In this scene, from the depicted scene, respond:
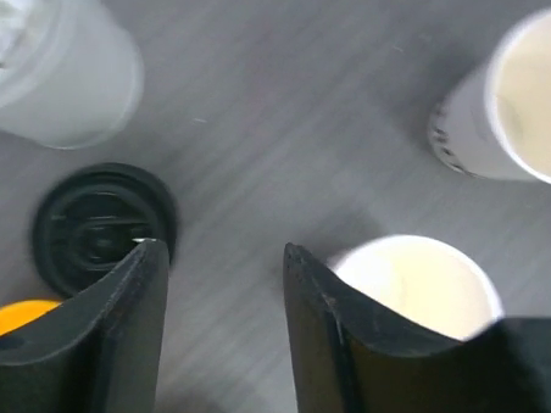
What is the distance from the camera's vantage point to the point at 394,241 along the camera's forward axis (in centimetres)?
24.4

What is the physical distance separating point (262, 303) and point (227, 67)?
0.567 ft

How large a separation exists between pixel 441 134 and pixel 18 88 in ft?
0.85

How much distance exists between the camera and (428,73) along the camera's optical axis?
0.35 meters

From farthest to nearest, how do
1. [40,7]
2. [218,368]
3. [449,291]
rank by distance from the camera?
[218,368] > [449,291] > [40,7]

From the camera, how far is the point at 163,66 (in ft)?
1.12

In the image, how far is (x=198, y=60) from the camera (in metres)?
0.34

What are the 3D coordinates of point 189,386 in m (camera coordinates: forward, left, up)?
(0.340, 0.062, -0.128)

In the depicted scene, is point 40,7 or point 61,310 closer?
point 61,310

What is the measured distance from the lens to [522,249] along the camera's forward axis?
0.35 m

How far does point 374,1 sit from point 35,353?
0.35m

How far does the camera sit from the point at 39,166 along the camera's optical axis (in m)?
0.34

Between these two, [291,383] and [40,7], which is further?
[291,383]

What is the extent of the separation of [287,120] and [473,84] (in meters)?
0.13

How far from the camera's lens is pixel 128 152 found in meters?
0.34

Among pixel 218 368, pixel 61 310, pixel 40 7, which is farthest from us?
pixel 218 368

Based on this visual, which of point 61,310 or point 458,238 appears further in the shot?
point 458,238

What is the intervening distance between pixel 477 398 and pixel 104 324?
63mm

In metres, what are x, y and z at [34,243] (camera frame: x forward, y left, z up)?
(0.265, 0.139, -0.021)

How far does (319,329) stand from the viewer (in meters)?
0.09

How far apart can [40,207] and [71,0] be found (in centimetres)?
12.0

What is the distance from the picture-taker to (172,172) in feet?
1.12

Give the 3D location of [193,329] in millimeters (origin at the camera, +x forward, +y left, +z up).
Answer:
(341, 59, -88)
